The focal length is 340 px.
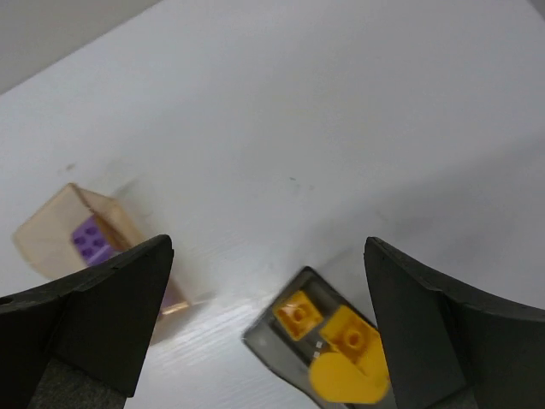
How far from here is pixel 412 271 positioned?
10.1 cm

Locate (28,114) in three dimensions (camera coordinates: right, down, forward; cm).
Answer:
(-31.1, -11.5, 42.9)

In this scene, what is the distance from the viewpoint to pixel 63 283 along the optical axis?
3.66 inches

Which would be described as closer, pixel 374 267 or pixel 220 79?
pixel 374 267

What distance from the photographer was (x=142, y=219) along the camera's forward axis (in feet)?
1.218

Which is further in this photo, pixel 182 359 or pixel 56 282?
pixel 182 359

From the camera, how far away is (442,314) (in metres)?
0.077

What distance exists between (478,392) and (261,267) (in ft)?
0.904

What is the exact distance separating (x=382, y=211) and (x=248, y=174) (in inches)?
5.55

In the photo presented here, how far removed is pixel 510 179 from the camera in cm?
30.4

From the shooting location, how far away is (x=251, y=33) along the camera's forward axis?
1.265ft

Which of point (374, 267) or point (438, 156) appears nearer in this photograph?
point (374, 267)

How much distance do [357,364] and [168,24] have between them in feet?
1.400

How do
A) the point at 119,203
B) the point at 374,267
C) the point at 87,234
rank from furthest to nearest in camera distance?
the point at 119,203
the point at 87,234
the point at 374,267

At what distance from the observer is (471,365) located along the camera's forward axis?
65mm

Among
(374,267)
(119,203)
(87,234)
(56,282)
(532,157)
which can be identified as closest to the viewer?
(56,282)

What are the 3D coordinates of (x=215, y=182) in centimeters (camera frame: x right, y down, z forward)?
(-6.1, -2.3, 36.2)

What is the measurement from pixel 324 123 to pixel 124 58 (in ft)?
0.869

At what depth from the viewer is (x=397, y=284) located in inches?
4.21

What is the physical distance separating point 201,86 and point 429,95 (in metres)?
0.247

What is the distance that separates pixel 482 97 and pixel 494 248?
0.485 feet

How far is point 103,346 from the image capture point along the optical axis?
0.315 feet

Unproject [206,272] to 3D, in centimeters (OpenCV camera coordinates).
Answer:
(-6.8, 7.0, 34.6)
